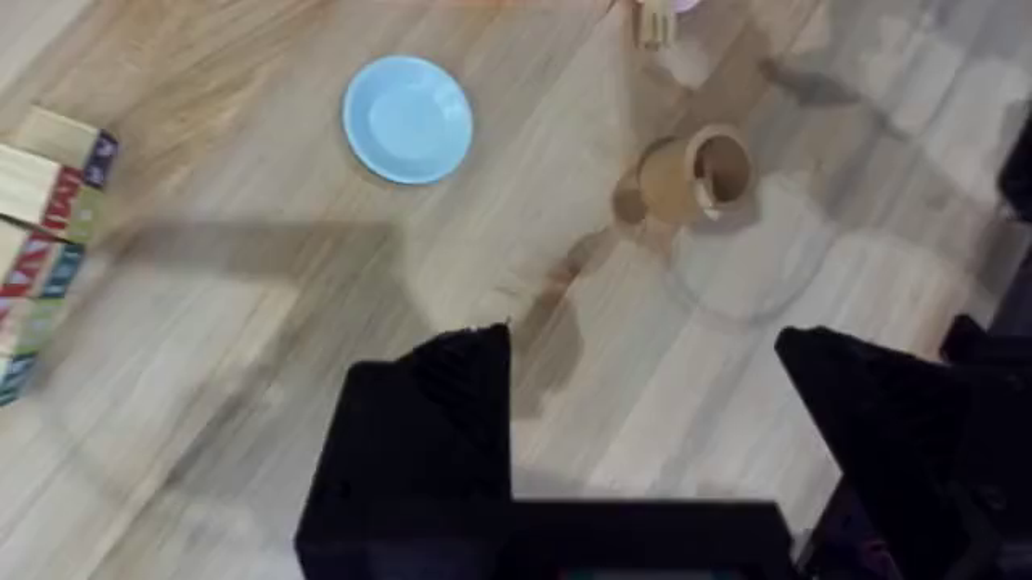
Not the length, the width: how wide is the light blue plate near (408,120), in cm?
About 8.1 cm

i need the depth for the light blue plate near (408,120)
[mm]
About 370 mm

